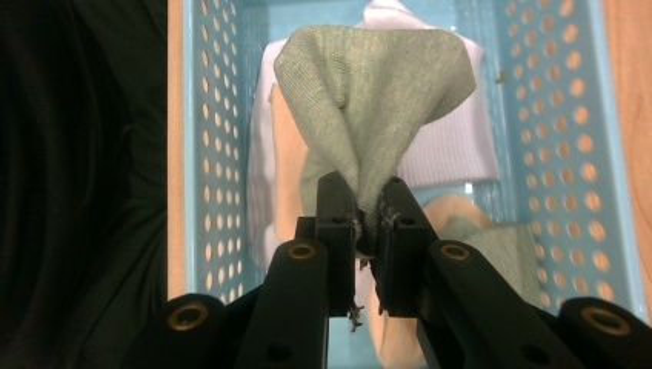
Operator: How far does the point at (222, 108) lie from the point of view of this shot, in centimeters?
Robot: 20.6 centimeters
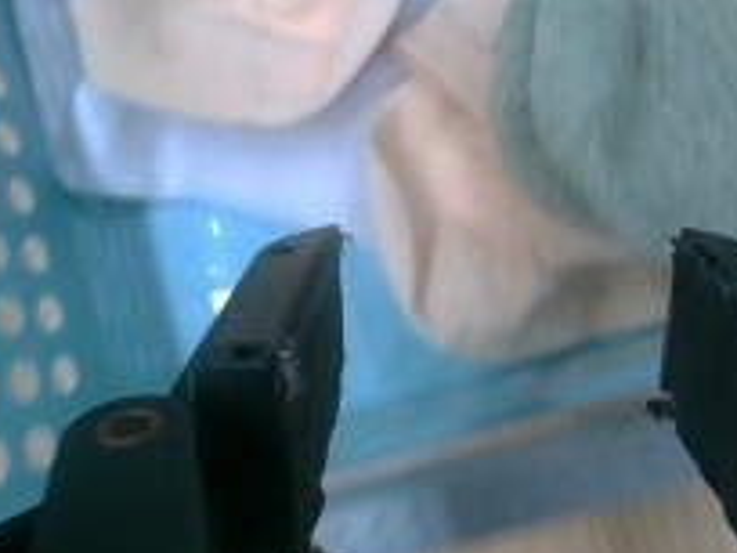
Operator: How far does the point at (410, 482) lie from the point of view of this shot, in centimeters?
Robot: 13.1 centimeters
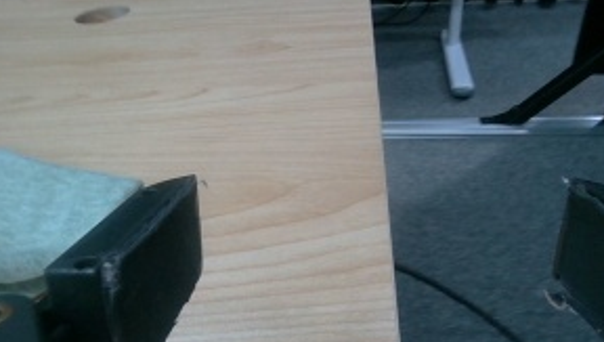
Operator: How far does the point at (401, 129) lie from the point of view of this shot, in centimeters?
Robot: 140.5 centimeters
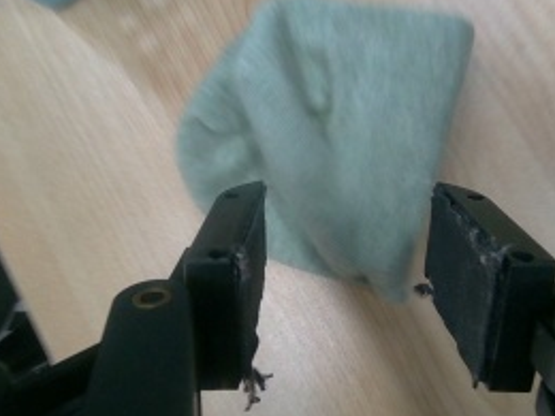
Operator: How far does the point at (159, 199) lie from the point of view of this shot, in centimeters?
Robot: 16.0 centimeters
